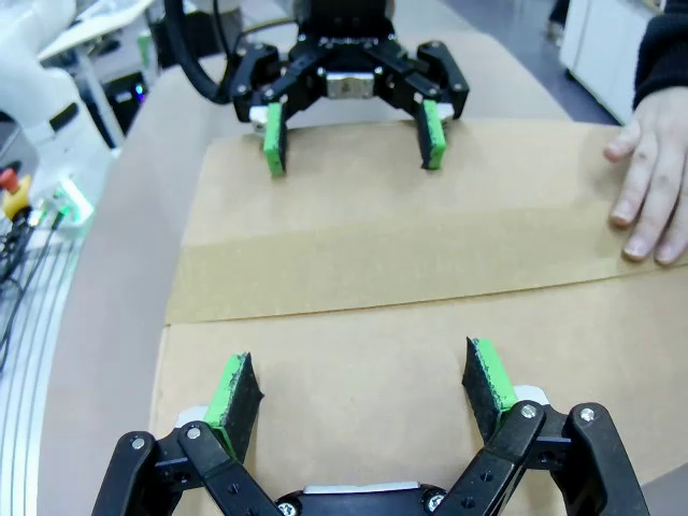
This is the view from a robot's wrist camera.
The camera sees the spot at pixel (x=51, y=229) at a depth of 0.512 m.
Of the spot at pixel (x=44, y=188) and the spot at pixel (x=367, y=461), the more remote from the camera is the spot at pixel (x=44, y=188).
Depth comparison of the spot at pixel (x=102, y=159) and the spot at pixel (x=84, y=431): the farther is the spot at pixel (x=102, y=159).
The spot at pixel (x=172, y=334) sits 0.160 m from the camera.
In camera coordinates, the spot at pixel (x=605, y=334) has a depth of 0.140 m.
